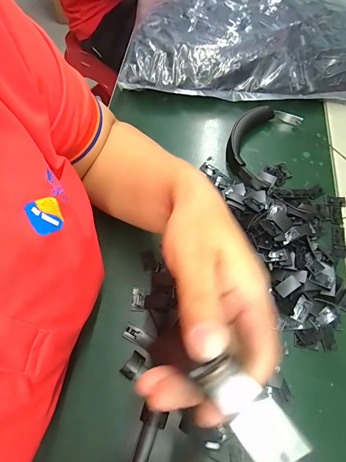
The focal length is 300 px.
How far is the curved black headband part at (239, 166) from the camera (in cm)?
43.6
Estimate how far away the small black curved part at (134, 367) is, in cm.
30.8
